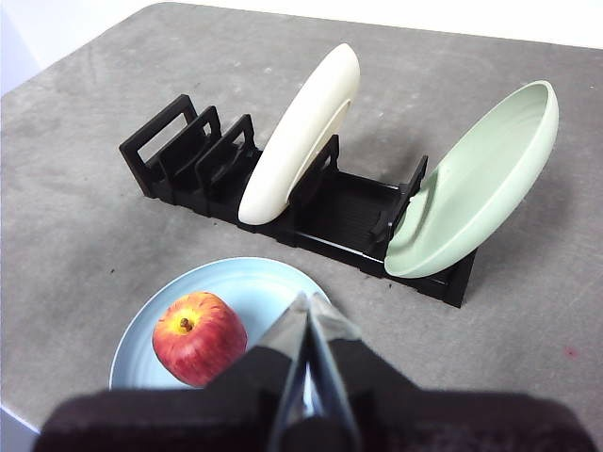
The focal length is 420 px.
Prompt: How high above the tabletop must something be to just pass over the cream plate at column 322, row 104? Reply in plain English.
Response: Its top is 188 millimetres up.

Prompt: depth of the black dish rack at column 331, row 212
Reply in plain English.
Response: The depth is 482 millimetres.

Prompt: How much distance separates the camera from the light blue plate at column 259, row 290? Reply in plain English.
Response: It's roughly 421 millimetres from the lens.

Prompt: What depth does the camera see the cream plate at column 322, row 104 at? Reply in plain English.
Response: Maybe 334 millimetres.

